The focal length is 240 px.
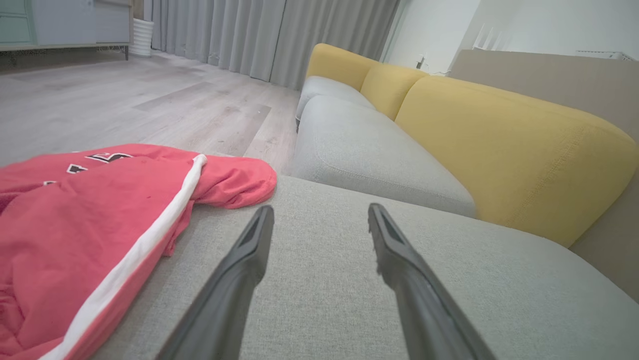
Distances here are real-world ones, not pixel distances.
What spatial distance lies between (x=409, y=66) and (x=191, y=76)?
87.21 inches

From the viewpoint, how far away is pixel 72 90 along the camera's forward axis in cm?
138.5

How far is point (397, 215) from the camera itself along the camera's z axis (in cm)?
43.9

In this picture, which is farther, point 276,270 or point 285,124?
point 285,124

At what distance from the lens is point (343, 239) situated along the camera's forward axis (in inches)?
12.89

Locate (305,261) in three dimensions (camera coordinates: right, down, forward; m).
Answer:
(-0.015, 0.081, 0.277)

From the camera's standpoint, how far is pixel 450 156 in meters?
1.01

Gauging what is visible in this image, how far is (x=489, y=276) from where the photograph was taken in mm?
346

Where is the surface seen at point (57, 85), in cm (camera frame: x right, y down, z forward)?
(-158.6, -63.5, 138.2)

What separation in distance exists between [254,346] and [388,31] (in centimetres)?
401.1

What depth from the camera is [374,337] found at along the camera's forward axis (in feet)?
0.74

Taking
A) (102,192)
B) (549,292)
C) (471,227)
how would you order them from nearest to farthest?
(102,192) < (549,292) < (471,227)

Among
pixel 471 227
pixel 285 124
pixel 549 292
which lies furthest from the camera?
pixel 285 124

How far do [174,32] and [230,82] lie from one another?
4.387ft

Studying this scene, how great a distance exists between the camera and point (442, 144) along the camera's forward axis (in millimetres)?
1087

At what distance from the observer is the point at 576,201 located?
65.1cm

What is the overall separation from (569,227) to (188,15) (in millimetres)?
4162

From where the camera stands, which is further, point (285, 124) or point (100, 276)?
point (285, 124)

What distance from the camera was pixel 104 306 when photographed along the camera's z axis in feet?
0.50

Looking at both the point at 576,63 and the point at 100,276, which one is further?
the point at 576,63

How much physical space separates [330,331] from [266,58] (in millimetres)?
3809

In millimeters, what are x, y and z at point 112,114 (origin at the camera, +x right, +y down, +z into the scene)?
(-1123, -415, 1281)

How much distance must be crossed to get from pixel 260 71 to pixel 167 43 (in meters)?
1.28
